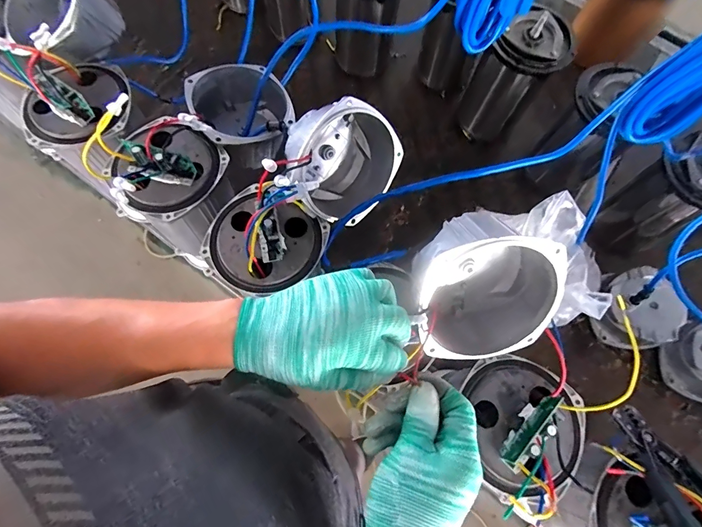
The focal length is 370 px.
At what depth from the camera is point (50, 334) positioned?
297mm

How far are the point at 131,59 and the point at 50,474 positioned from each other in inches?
32.39

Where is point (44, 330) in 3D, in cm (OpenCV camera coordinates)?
(-24.5, 5.3, 29.7)

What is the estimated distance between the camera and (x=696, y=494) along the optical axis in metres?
0.362

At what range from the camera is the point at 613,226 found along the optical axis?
2.296 feet

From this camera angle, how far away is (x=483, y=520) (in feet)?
4.324

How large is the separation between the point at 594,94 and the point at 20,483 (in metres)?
0.748

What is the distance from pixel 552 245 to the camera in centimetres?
32.1

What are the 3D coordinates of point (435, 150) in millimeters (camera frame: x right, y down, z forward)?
(176, -235, 776)

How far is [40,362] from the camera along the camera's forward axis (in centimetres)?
29.1

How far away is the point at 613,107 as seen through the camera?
410 millimetres

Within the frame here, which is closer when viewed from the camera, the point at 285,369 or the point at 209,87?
the point at 285,369

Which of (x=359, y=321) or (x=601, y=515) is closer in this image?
(x=359, y=321)

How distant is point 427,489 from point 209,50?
90.2 centimetres

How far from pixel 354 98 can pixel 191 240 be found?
1.003 ft

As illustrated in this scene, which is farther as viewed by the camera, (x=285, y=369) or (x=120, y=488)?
(x=285, y=369)

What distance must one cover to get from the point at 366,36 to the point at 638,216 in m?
0.617

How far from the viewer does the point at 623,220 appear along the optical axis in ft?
2.227

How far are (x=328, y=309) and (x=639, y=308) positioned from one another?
22.66 inches

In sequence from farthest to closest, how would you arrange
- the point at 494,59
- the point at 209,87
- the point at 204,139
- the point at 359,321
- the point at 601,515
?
the point at 494,59, the point at 209,87, the point at 204,139, the point at 601,515, the point at 359,321

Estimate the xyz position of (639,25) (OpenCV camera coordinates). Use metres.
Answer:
(0.583, -0.480, 0.755)

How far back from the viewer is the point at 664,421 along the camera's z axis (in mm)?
619

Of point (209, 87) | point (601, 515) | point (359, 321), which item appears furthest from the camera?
point (209, 87)
